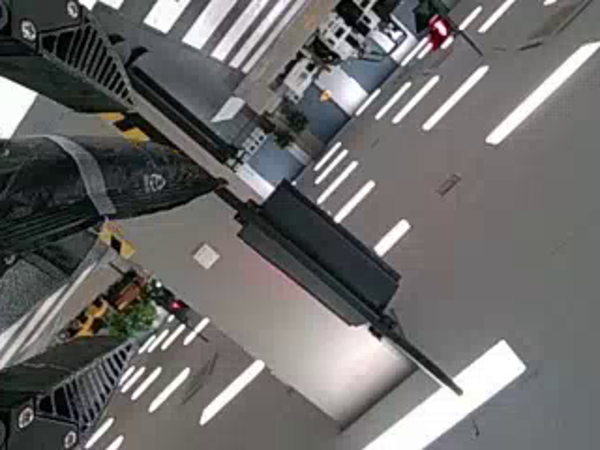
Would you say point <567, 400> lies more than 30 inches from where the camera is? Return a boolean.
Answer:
True
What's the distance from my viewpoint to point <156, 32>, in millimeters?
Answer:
2469 millimeters from the camera.
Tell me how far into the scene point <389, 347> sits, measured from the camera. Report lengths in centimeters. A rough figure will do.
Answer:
I'd say 257 centimeters.
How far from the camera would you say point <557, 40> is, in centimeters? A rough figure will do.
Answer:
456 centimeters or so.
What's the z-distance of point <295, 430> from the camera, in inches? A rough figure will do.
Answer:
The depth is 127 inches.
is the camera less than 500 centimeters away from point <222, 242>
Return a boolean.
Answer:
True
